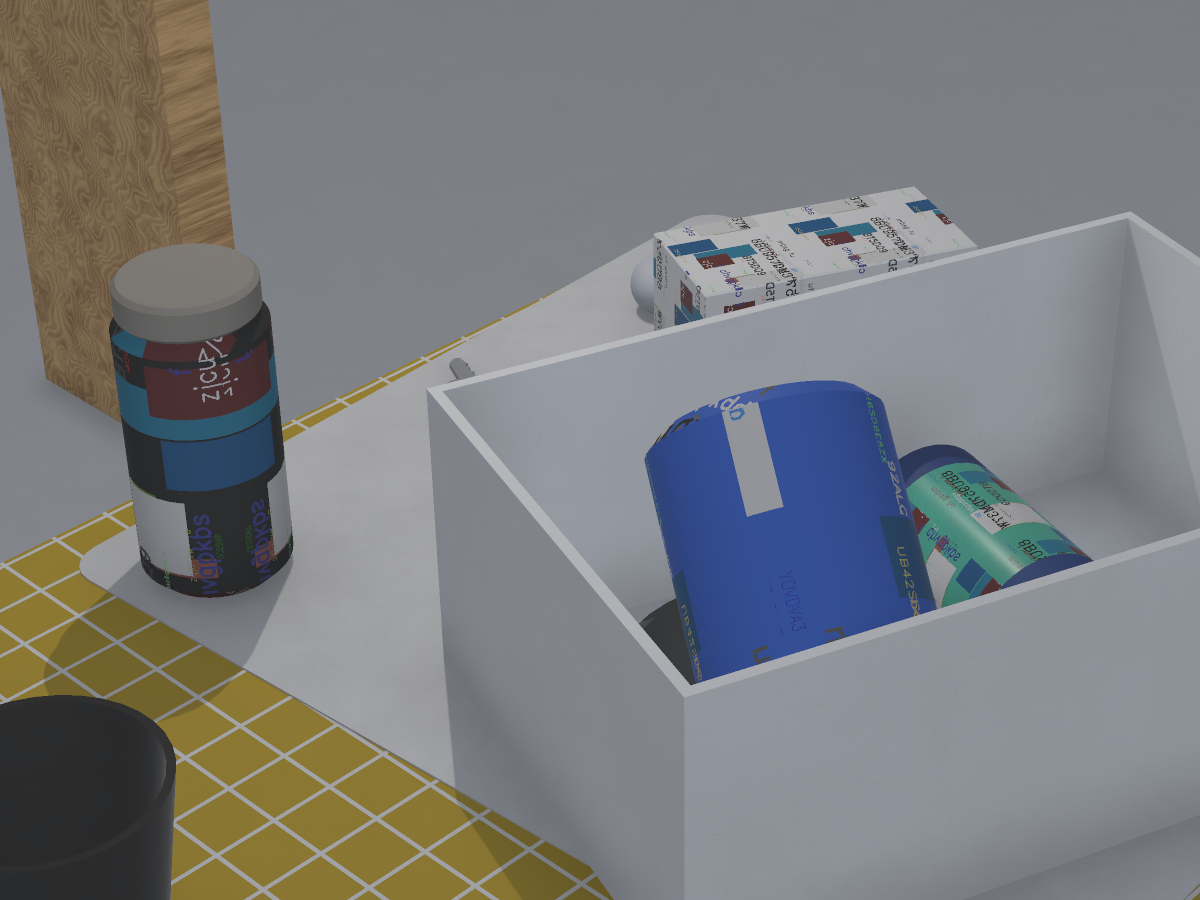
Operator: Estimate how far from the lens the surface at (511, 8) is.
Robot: approx. 3742 millimeters
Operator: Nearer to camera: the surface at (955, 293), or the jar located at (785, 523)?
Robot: the jar located at (785, 523)
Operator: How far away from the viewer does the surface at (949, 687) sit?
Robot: approx. 789 millimeters
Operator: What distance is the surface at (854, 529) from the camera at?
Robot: approx. 827 millimeters
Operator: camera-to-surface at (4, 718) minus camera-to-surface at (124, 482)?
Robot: approx. -1860 millimeters
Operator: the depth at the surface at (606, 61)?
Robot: approx. 3569 millimeters
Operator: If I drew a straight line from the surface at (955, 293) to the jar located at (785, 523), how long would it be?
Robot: approx. 189 millimeters
